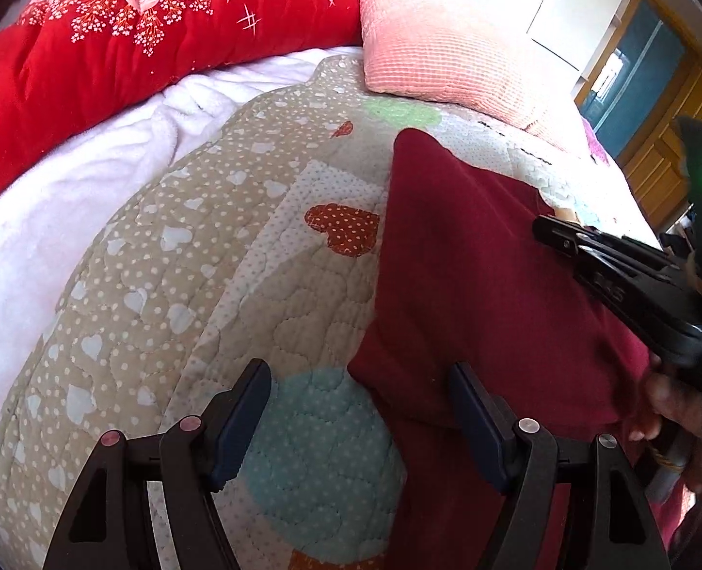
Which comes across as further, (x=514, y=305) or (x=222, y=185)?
(x=222, y=185)

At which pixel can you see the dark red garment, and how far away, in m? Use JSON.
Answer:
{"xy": [483, 287], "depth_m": 0.140}

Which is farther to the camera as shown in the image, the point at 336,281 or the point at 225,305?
the point at 336,281

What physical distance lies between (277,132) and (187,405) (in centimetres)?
20.1

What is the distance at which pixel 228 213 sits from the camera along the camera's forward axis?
0.156m

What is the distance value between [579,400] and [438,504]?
0.103m

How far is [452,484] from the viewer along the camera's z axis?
99mm

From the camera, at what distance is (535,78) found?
0.921ft

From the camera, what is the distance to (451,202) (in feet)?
0.513

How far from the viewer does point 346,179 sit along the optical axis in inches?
7.69

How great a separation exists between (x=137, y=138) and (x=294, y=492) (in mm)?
279

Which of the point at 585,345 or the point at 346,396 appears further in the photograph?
the point at 585,345

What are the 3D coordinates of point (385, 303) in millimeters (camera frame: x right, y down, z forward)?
(15, 8, 134)

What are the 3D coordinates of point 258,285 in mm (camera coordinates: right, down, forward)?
(-45, 0, 139)

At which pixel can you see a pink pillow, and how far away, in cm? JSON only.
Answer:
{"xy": [449, 54], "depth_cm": 25.4}

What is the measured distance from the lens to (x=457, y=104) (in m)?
0.332

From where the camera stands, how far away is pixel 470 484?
0.321 ft

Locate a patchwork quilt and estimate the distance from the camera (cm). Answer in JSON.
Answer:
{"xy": [178, 277], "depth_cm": 12.8}

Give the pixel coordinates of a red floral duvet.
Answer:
(95, 59)

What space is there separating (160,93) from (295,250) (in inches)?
10.86

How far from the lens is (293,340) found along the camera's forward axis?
0.426ft
